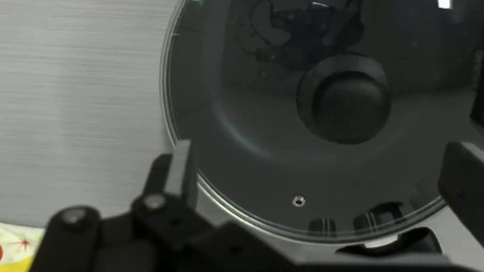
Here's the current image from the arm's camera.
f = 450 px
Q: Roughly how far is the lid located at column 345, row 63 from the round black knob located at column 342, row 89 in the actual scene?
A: ~1.9 centimetres
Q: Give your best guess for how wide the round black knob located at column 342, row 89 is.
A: ~5.5 centimetres
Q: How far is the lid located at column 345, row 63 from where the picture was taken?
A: ~27.9 centimetres
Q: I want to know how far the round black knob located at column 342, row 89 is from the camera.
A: ~26.9 centimetres
